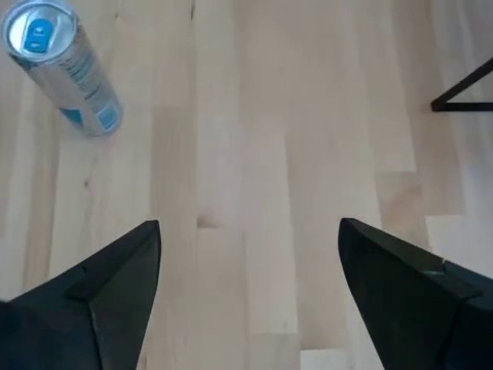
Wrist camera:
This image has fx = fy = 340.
Q1. the depth at the can at column 44, row 36?
A. 22 cm
B. 35 cm
A1. A

Q2. How far vertically does the can at column 44, row 36 sit from the gripper's forward line, in the gripper's own frame?
A. 7 cm down
B. 7 cm up
A2. B

Q3. Which way, and how far, should the hand shift sideways to be centered on the can at column 44, row 36?
A. 13 cm to the left
B. 13 cm to the right
A3. A

